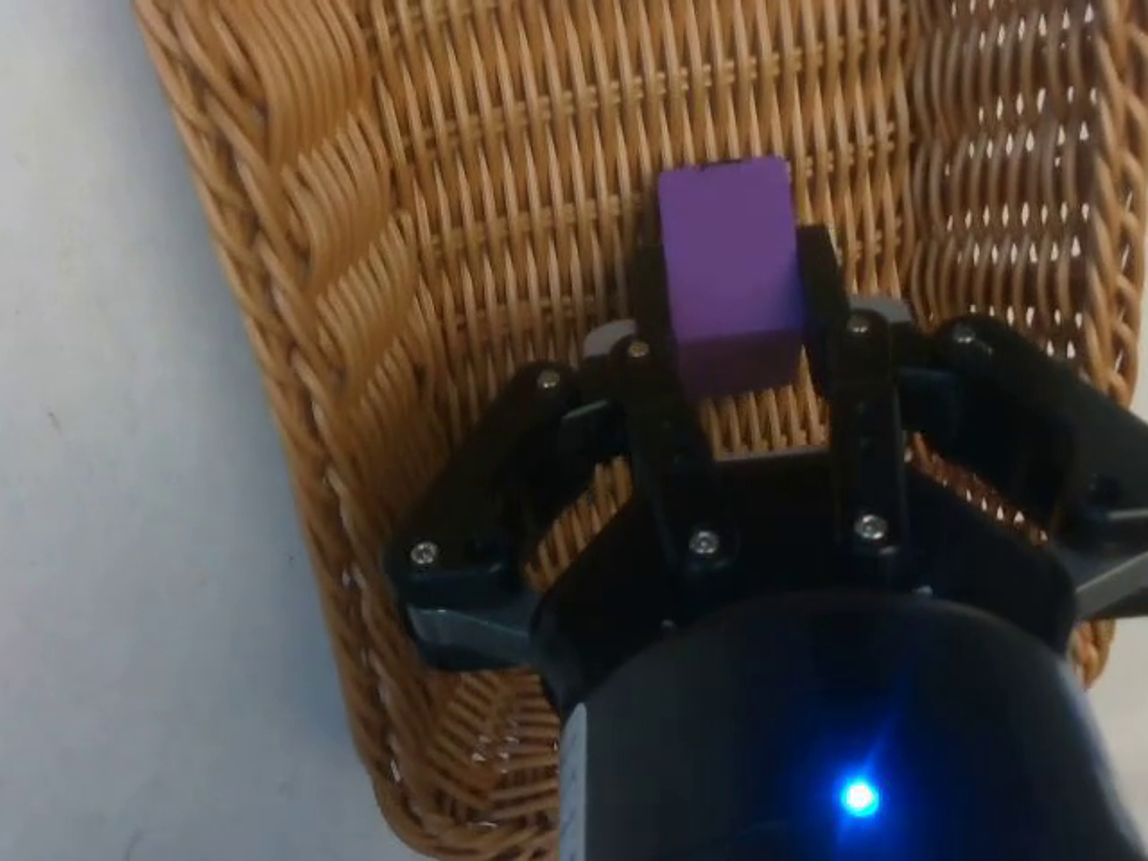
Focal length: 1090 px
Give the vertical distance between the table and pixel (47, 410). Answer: It's 0 mm up.
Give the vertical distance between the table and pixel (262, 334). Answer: It's 61 mm up.
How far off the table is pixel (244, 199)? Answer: Its height is 60 mm.
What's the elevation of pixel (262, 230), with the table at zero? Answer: It's 61 mm up.
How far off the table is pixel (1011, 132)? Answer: Its height is 36 mm.
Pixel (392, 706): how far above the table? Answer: Its height is 61 mm.
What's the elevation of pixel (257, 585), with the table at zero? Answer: It's 0 mm up.
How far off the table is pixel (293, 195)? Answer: Its height is 54 mm.
